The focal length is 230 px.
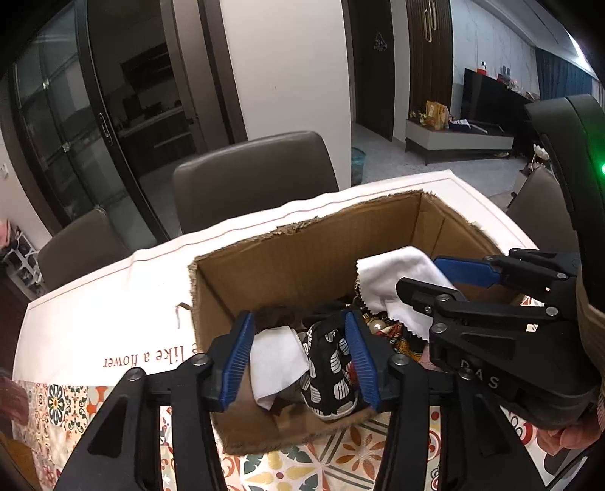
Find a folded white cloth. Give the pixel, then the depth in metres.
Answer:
(278,353), 0.201 metres

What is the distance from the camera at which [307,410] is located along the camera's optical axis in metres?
0.21

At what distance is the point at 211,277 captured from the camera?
18.7cm

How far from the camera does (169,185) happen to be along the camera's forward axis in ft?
7.37

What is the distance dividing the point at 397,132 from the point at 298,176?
2432mm

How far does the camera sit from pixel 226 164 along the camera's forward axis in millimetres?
461

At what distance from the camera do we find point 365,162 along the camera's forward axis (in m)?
2.08

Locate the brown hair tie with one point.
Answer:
(273, 315)

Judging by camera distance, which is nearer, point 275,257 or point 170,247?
point 275,257

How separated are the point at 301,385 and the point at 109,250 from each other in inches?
21.27

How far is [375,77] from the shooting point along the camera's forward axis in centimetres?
213.8

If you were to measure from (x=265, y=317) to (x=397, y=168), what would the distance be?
2.17 m

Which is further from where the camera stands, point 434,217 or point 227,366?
point 434,217

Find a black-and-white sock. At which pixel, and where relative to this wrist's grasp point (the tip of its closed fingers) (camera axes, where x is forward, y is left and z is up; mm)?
(331, 358), offset (31, -23, -41)

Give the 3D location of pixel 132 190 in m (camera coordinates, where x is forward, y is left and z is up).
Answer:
(1.104, 1.018, 0.404)

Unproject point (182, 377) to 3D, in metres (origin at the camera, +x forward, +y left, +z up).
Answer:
(0.066, 0.041, -0.042)

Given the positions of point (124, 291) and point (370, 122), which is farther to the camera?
point (370, 122)

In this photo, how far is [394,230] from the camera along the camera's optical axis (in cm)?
22.9

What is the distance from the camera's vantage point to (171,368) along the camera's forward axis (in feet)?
0.83

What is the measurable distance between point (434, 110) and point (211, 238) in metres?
2.37
